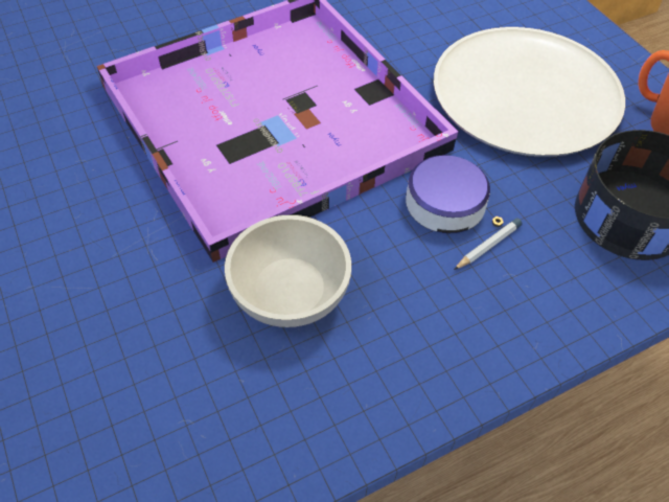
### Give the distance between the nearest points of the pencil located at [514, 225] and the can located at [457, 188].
2.0 cm

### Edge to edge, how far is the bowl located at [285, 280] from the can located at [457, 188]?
9.7 cm

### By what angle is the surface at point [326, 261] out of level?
46 degrees

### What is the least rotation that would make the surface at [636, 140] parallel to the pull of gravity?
0 degrees

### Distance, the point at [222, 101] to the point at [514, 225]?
37.2 cm

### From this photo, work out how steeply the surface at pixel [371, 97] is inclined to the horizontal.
0 degrees

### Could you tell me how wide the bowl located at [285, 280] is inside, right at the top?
10.7 cm

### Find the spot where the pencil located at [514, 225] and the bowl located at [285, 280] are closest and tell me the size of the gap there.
11.0 cm

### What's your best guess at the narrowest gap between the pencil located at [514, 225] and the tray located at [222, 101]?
11.6 cm

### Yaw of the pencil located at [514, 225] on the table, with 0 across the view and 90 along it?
40 degrees

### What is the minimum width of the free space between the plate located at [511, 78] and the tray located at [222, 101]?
1.7 cm

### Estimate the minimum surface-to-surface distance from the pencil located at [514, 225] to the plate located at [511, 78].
8.7 cm

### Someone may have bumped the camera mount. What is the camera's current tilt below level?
54 degrees

